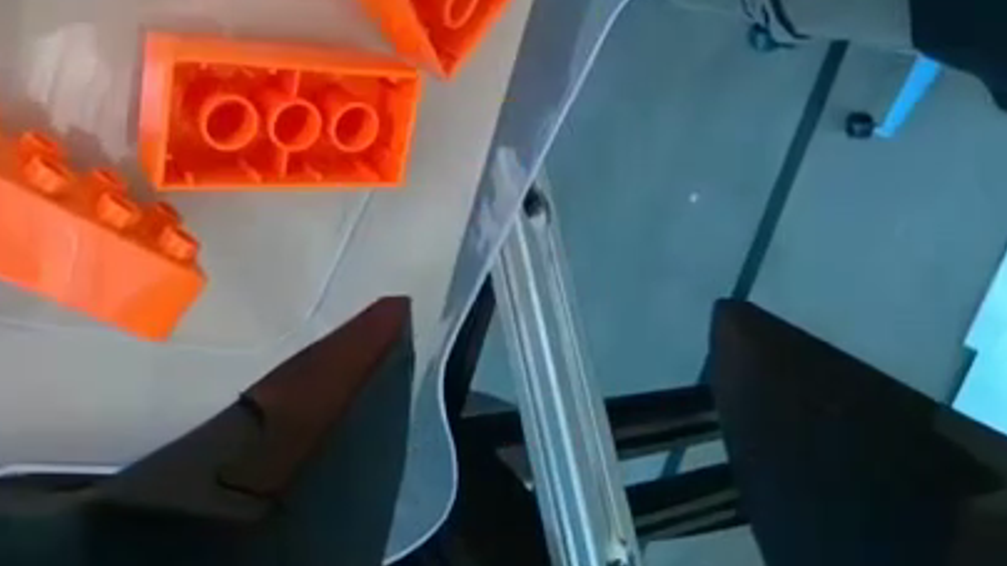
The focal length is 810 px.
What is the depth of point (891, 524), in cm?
6.6
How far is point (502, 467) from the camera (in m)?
0.293
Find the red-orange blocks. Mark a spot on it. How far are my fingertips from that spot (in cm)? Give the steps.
Where the fingertips would meet: pixel (576, 340), depth ≈ 11.0 cm
Red-orange blocks: pixel (277, 125), depth ≈ 19.3 cm
Forward = object depth - fingertip depth = 19.3 - 11.0 = 8.3 cm
Right of the fingertips ≈ -6.3 cm
Down from the fingertips ≈ -3.7 cm
Distance = √(forward² + right² + down²) = √(8.3² + (-6.3)² + (-3.7)²) = 11.1 cm
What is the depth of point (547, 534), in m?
0.279
